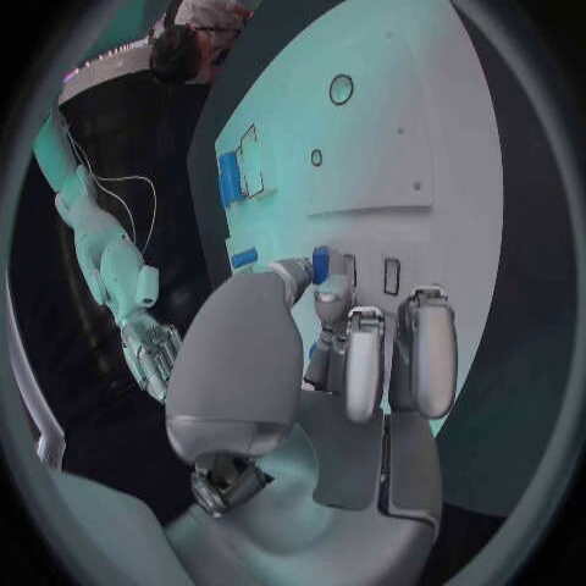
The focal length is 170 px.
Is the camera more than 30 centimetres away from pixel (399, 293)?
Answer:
No.
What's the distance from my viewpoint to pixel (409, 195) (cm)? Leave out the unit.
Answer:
8.7
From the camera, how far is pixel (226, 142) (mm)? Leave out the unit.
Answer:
227
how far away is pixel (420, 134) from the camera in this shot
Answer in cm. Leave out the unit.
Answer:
6.7
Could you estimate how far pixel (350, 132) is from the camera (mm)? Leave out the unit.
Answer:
99
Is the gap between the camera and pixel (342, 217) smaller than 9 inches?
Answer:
Yes.
